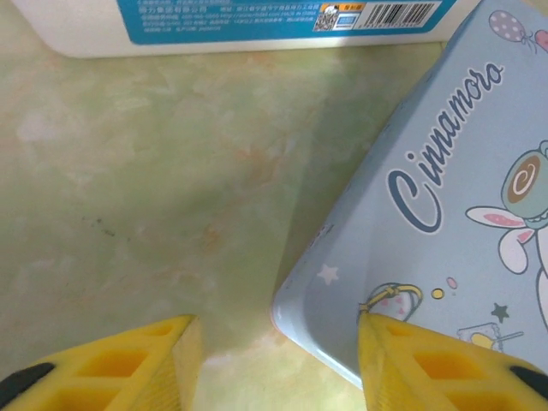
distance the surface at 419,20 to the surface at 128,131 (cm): 18.3
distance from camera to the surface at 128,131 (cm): 18.2
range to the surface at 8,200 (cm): 16.1
